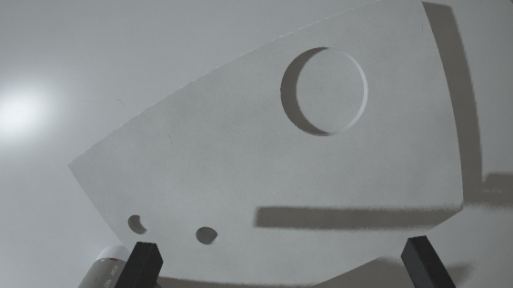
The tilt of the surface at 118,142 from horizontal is 0 degrees.
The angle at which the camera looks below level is 73 degrees.
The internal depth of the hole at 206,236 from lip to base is 9 millimeters.
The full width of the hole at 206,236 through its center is 13 millimeters.
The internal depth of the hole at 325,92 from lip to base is 5 millimeters.
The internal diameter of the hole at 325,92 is 41 millimeters.
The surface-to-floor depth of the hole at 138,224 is 4 millimeters.
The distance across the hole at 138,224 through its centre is 14 millimeters.
